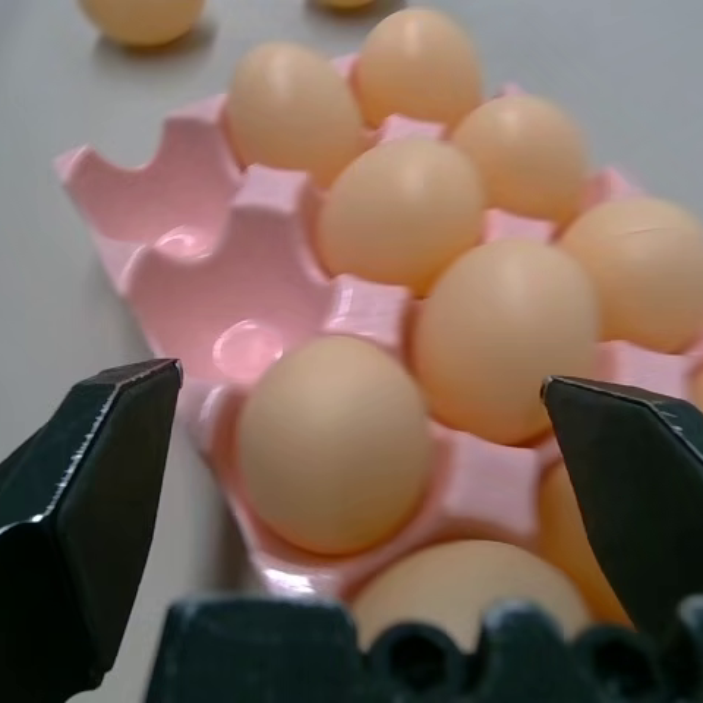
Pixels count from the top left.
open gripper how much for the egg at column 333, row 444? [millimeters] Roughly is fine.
Close to 41 millimeters.
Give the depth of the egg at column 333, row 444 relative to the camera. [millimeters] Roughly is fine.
I'd say 108 millimeters.
